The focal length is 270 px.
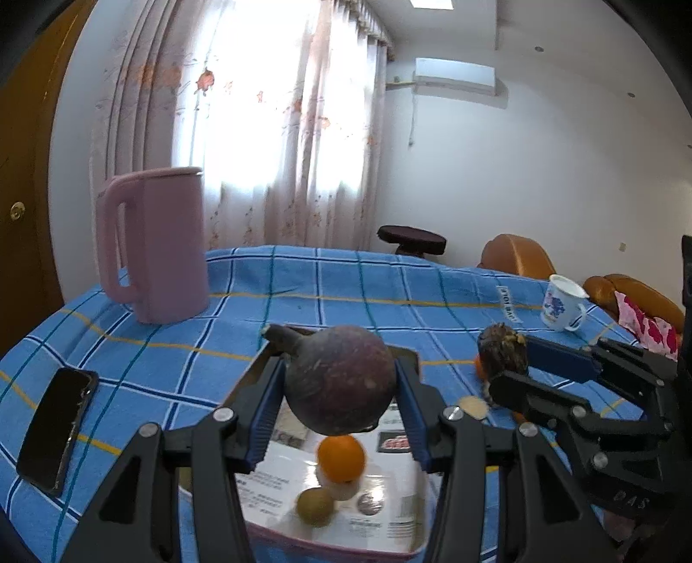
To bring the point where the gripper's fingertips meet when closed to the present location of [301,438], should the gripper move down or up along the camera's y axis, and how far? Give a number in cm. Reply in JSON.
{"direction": "down", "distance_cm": 8.3}

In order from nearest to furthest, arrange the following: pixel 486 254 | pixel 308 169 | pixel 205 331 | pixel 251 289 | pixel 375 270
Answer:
1. pixel 205 331
2. pixel 251 289
3. pixel 375 270
4. pixel 308 169
5. pixel 486 254

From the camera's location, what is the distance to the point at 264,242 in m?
1.36

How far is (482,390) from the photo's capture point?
0.26m

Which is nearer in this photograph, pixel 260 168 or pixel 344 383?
pixel 344 383

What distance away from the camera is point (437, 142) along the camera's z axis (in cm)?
212.5

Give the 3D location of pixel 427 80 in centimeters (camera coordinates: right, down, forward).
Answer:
(87.1, -210.3, 183.4)

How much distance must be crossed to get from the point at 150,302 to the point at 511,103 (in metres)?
2.99

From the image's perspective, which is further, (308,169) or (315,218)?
(315,218)

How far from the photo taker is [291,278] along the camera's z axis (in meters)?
0.44

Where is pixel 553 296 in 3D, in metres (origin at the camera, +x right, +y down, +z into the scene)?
(0.444, 0.000, 0.413)

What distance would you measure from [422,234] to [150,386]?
2267 mm

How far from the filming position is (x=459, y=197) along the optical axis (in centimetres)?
222.8

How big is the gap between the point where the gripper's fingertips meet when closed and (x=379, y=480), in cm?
11.5

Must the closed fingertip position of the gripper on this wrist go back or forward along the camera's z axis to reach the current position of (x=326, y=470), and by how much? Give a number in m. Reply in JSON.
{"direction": "forward", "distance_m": 0.021}

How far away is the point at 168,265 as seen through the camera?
298 millimetres

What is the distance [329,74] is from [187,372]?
186.9 cm

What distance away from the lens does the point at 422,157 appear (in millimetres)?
2240

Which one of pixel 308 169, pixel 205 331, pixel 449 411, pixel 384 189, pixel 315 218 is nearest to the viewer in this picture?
pixel 449 411

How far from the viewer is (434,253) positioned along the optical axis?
6.824 feet

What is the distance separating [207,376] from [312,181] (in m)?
1.54

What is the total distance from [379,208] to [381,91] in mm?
1230

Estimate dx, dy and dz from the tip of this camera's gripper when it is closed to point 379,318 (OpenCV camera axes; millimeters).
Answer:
(63, 0, 266)

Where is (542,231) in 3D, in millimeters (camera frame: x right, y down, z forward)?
(1979, -622, 1943)

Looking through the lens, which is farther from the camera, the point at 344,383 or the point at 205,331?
the point at 205,331

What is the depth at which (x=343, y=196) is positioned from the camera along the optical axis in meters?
2.06

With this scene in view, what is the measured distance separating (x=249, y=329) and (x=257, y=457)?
0.28m
